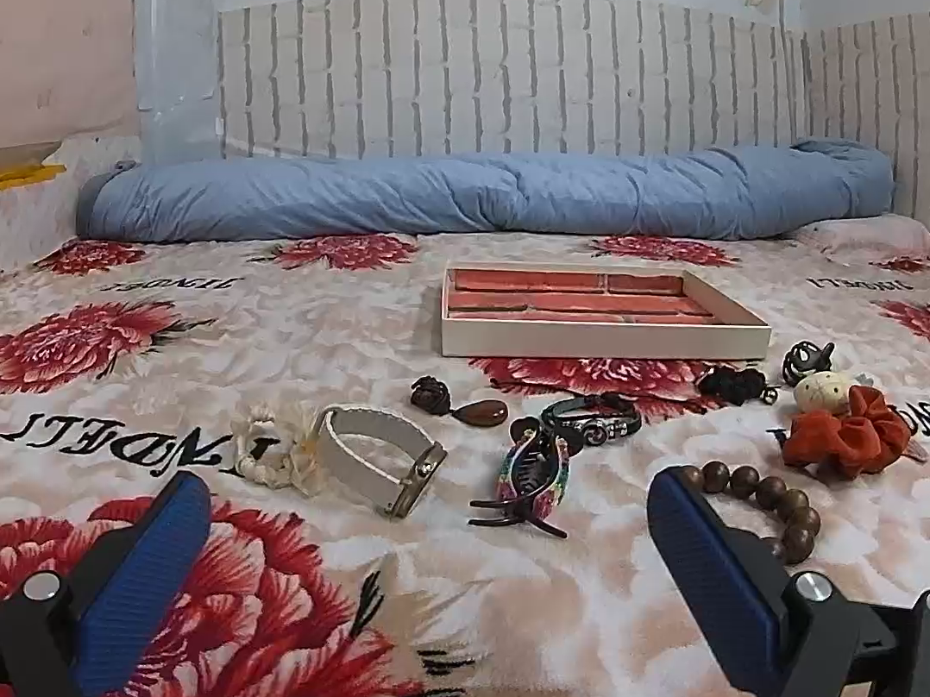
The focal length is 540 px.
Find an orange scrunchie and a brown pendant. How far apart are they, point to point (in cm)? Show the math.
Orange scrunchie: at (869, 436), depth ≈ 23.6 cm
Brown pendant: at (486, 413), depth ≈ 37.7 cm
Offset in the image plane ≈ 22.7 cm
Depth offset = 37.7 − 23.6 = 14.1 cm
Total distance = √(offset in the image plane² + depth offset²) = √(22.7² + 14.1²) = 26.7 cm
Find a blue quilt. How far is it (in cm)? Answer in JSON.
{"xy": [720, 191], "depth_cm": 100.8}
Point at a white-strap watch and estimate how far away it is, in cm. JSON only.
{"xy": [394, 494], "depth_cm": 26.8}
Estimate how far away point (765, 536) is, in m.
0.225
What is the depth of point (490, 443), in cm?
35.4
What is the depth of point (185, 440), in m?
0.337
